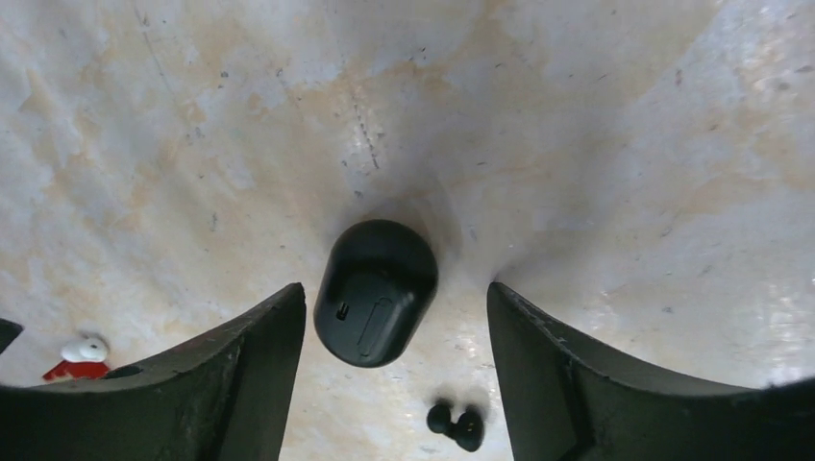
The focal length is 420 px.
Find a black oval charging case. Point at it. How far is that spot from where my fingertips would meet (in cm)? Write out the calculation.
Where the fingertips would meet: pixel (396, 290), depth ~ 14.9 cm
Black oval charging case: pixel (381, 279), depth ~ 13.3 cm
Ahead = object depth - fingertip depth = 13.3 - 14.9 = -1.6 cm
Right of the fingertips ~ -0.5 cm
Down from the fingertips ~ -0.6 cm
Distance = sqrt(ahead**2 + right**2 + down**2) = sqrt((-1.6)**2 + (-0.5)**2 + (-0.6)**2) = 1.8 cm
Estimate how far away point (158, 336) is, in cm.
24.9
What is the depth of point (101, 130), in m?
0.174
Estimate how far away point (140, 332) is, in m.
0.255
